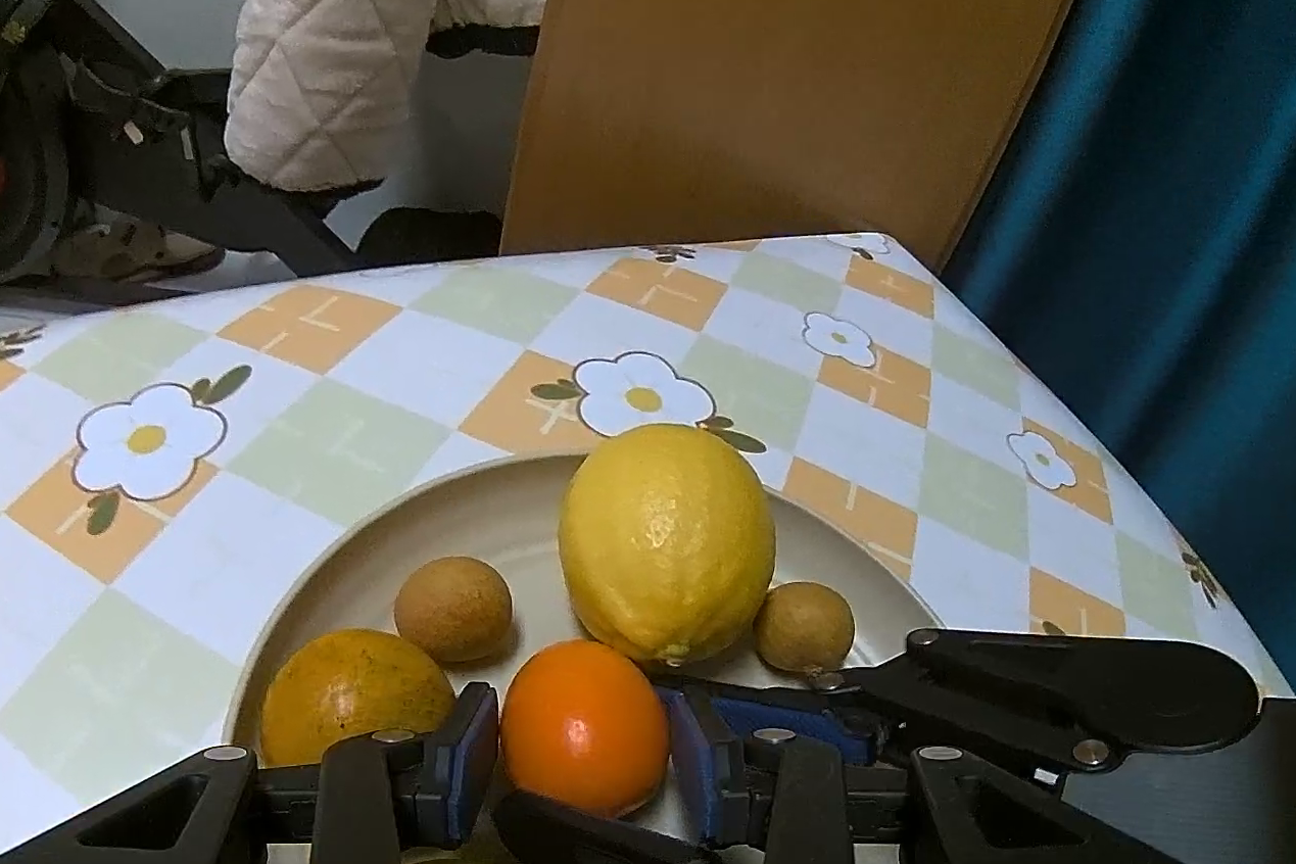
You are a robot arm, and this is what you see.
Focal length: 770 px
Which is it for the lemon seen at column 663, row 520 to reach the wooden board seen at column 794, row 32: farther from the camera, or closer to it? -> Farther
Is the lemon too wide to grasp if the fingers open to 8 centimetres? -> No
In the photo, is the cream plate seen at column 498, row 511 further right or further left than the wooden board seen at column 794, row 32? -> Left
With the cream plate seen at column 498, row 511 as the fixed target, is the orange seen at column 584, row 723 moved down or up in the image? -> Up
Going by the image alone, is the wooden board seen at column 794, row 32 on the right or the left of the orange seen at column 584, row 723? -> Right
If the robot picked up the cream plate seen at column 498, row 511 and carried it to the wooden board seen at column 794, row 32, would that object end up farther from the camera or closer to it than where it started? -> Farther
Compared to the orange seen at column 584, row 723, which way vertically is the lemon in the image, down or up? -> Up
